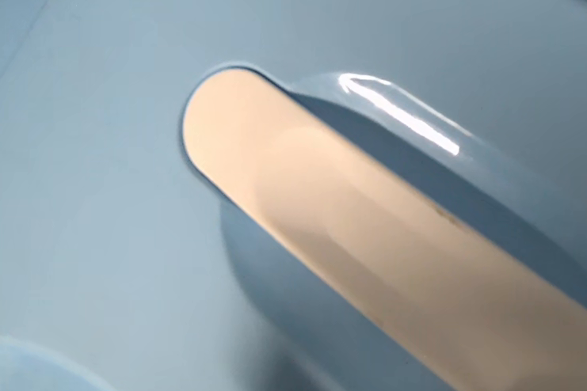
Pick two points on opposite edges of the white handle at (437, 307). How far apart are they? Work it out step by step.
Real size: about 2.4 cm
Opposite edges: (406, 348), (488, 240)
Size in pixels = sqrt((488 - 406)^2 + (348 - 240)^2) = 136 px
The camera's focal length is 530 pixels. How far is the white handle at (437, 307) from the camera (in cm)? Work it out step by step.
Depth = focal length * real size / size in pixels = 530 * 2.4 / 136 = 9.4 cm
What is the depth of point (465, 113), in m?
0.10
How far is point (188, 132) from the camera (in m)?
0.12
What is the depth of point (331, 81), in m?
0.11
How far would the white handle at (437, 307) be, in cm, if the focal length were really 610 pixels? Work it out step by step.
Depth = focal length * real size / size in pixels = 610 * 2.4 / 136 = 10.8 cm
